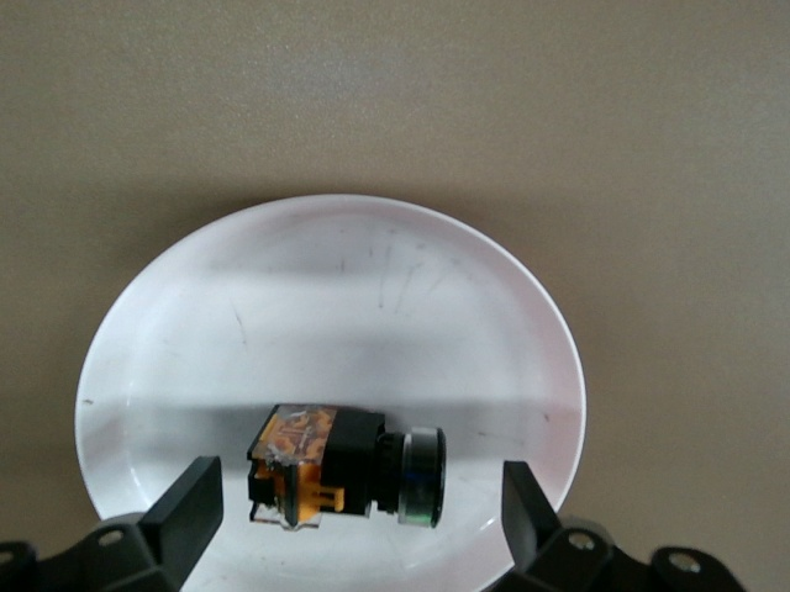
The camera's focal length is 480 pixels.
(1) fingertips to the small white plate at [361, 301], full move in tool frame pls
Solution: Left by 0.3 cm, then up by 5.6 cm, then forward by 2.1 cm.
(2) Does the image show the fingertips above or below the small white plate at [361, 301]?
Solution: Below.
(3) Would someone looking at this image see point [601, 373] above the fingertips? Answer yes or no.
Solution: Yes.
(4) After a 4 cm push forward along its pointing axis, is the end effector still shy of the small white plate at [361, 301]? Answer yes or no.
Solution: No.
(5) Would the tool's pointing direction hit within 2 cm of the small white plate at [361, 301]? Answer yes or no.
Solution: No.
